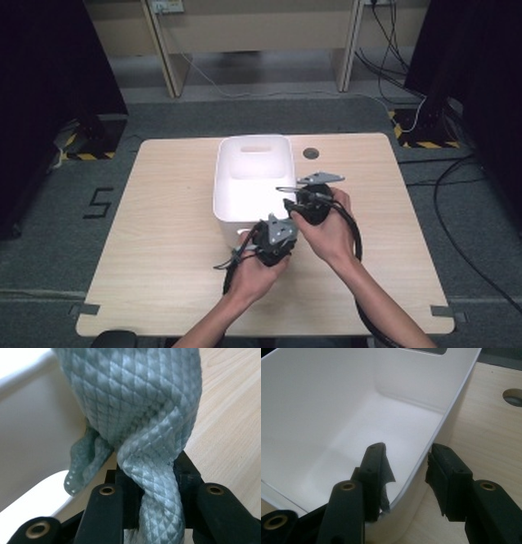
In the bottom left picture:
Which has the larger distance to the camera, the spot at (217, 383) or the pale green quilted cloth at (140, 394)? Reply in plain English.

Checking the spot at (217, 383) against the pale green quilted cloth at (140, 394), the farther from the camera turns out to be the spot at (217, 383).

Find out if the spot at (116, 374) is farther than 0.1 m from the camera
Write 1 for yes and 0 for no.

0

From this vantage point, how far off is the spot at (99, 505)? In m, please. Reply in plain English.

Seen from the camera, the spot at (99, 505) lies at a depth of 0.064 m.

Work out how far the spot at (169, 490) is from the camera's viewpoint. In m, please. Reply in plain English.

The estimated depth of the spot at (169, 490) from the camera is 0.073 m.

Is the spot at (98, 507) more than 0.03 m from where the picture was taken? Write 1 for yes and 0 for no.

1

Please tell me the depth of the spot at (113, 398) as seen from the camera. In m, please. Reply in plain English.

In this image, the depth of the spot at (113, 398) is roughly 0.063 m.

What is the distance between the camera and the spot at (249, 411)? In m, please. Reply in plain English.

The spot at (249, 411) sits 0.224 m from the camera.

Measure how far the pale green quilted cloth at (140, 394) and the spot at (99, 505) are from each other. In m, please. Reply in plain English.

The straight-line distance between the pale green quilted cloth at (140, 394) and the spot at (99, 505) is 0.038 m.

